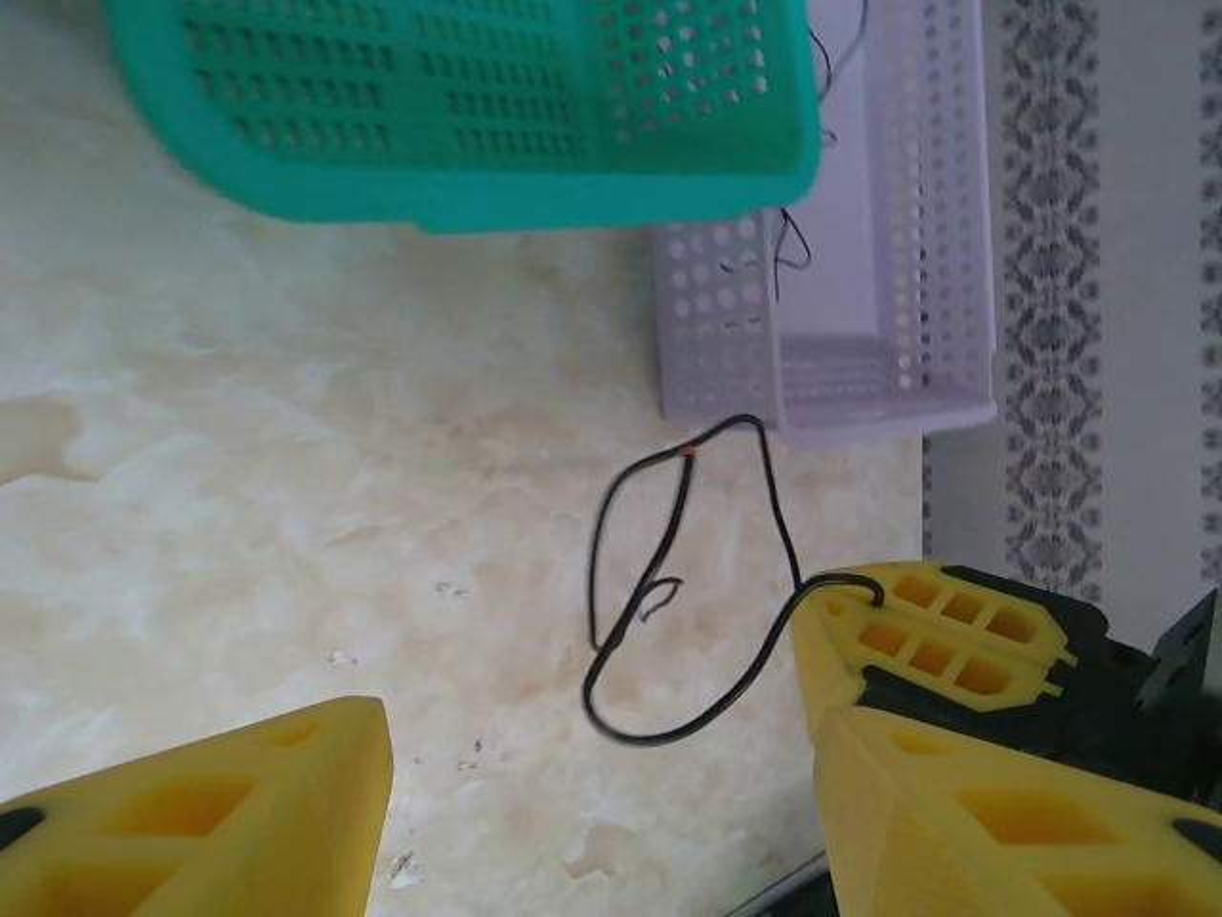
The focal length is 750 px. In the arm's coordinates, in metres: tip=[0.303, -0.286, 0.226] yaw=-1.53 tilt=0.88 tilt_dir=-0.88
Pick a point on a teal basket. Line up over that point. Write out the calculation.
Teal basket: pixel (451, 115)
Spot straight below the gripper: (159, 582)
Error right in the image ≈ 0.103 m
Error up in the image ≈ 0.189 m
Image right, in the arm's axes = (cos(yaw), sin(yaw)) = (cos(-1.53), sin(-1.53)) = (0.041, -0.999)
Image up, in the arm's axes = (-sin(yaw), cos(yaw)) = (0.999, 0.041)
Move = error right × image right + error up × image up = 0.103 × (0.041, -0.999) + 0.189 × (0.999, 0.041) = (0.193, -0.095) m
Goal = tip + move = (0.303, -0.286) + (0.193, -0.095) = (0.496, -0.381) m
Length of the move = √(0.193² + (-0.095)²) = 0.215 m
Already lined up (within 0.02 m)? 0.215 ≥ 0.02, so no
